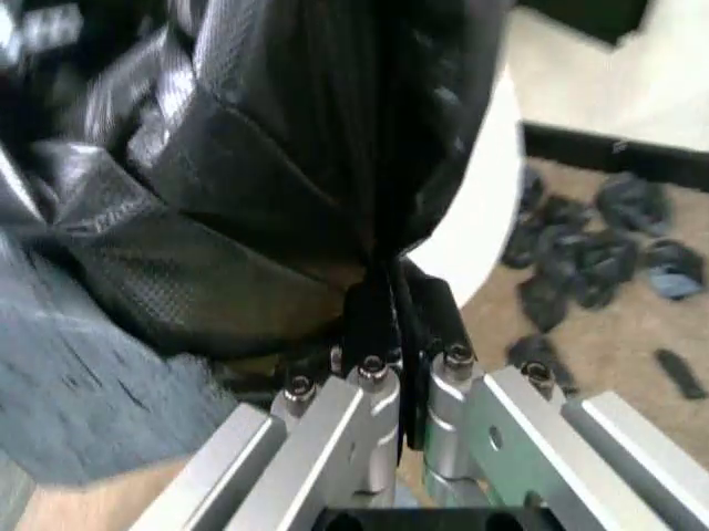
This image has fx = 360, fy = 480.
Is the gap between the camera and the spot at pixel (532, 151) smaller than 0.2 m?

nope

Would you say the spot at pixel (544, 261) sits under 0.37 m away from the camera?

nope

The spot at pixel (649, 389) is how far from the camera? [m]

0.388

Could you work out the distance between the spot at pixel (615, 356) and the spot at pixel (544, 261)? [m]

0.127

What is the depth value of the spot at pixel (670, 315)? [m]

0.409

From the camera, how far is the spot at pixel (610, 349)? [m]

0.425

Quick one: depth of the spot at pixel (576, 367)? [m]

0.434

